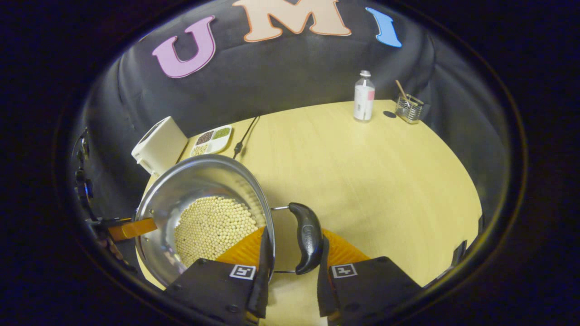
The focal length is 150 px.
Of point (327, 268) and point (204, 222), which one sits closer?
point (327, 268)

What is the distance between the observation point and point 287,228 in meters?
0.244

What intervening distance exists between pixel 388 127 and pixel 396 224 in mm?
355

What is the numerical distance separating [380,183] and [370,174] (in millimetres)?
35

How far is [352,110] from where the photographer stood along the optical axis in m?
0.479

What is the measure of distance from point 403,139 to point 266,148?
1.403 feet

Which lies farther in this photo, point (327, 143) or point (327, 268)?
point (327, 143)

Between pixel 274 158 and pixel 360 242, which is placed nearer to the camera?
pixel 360 242

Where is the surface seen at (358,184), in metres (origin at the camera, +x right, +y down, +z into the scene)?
(0.144, 0.043, 0.284)

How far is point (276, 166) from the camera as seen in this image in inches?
14.04

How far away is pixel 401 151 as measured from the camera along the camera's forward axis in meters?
0.317

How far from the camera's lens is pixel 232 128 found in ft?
1.708

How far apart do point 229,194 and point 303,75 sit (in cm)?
48.7

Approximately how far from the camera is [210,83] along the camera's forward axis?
15.12 inches

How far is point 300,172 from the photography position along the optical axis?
1.089ft

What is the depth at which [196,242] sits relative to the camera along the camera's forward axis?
0.179 meters

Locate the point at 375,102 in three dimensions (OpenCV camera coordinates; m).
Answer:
(0.377, -0.321, 0.503)

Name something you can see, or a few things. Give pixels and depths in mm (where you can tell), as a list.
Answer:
- wire holder [409,107]
- bottle [364,96]: 338 mm
